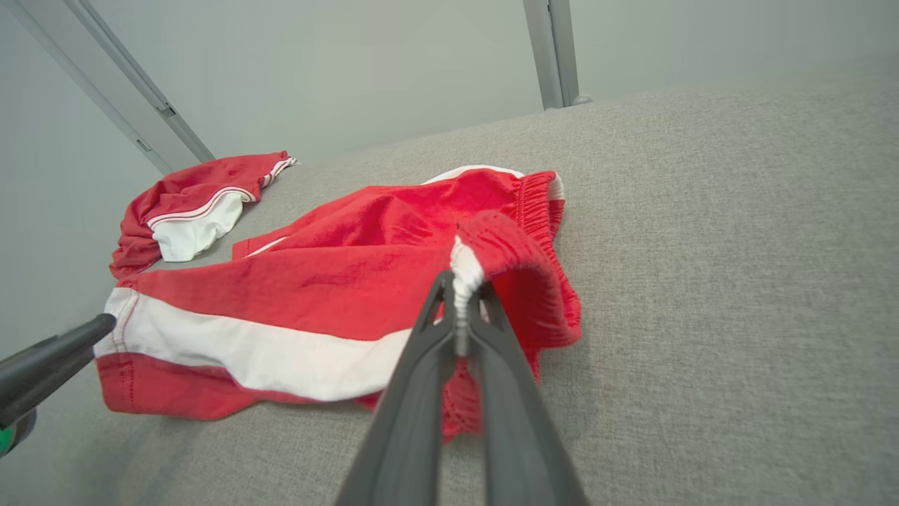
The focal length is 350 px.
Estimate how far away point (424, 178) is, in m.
0.319
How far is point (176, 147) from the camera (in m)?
0.929
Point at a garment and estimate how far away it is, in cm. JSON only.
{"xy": [185, 211], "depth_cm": 43.6}
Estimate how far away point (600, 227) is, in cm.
19.9
